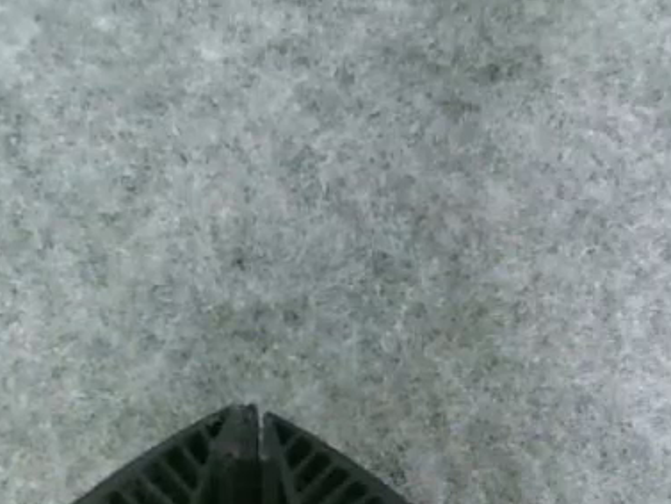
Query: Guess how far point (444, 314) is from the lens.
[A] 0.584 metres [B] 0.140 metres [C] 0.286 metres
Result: [B]
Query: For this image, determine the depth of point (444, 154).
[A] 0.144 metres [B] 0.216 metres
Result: [A]
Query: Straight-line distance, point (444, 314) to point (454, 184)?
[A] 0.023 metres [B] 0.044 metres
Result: [A]
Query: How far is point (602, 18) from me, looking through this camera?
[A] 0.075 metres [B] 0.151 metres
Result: [B]
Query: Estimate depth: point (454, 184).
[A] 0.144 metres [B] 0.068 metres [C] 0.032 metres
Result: [A]
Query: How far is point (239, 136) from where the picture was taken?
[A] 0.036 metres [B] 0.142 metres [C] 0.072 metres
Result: [B]
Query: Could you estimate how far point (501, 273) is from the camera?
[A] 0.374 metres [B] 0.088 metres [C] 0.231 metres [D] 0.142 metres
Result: [D]
